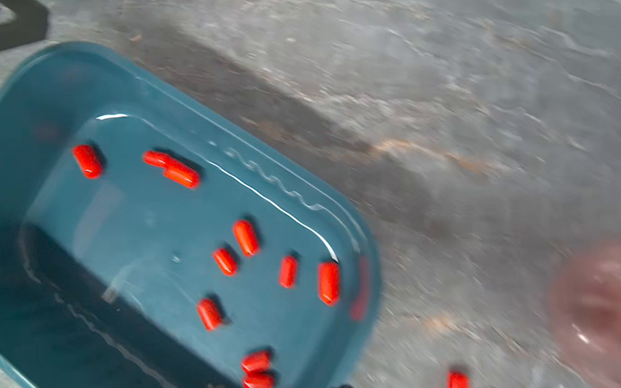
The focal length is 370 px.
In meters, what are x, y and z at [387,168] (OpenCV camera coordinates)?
(0.051, -0.016, 0.257)

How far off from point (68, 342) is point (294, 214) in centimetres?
16.8

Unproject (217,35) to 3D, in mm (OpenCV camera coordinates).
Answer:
(-71, -111, 276)

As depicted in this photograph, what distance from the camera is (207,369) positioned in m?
0.23

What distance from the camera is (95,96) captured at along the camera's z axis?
243mm

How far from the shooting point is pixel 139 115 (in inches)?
10.25

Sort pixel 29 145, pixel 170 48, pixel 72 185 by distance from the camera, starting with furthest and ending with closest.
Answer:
pixel 170 48 → pixel 72 185 → pixel 29 145

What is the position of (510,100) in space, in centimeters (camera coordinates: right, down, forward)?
(13.2, -5.8, 26.3)

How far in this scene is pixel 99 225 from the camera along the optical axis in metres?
0.25

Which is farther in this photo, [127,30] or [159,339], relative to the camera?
[127,30]

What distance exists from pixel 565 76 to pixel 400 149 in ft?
0.38

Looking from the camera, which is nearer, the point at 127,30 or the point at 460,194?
the point at 460,194

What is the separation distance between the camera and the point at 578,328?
0.774 ft

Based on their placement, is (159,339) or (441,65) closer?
(159,339)

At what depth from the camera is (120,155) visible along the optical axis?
0.26m

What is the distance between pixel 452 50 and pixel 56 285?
1.044 feet

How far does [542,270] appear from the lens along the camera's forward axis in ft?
0.80

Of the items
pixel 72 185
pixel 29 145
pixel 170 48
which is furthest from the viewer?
pixel 170 48

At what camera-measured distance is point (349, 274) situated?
237mm

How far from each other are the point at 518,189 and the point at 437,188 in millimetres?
50

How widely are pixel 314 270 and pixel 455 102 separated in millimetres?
143

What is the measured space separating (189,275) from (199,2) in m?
0.19

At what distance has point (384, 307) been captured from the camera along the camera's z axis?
241 mm
